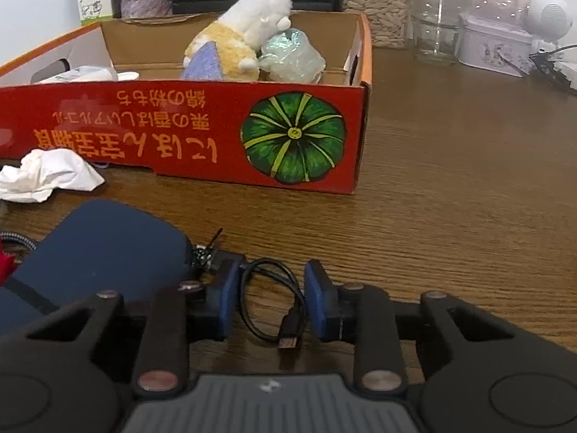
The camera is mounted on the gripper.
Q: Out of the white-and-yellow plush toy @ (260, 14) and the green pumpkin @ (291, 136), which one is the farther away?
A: The white-and-yellow plush toy lies farther out.
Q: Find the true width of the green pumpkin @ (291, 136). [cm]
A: 5.6 centimeters wide.
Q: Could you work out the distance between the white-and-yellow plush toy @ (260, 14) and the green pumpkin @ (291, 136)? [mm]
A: It comes to 180 millimeters.
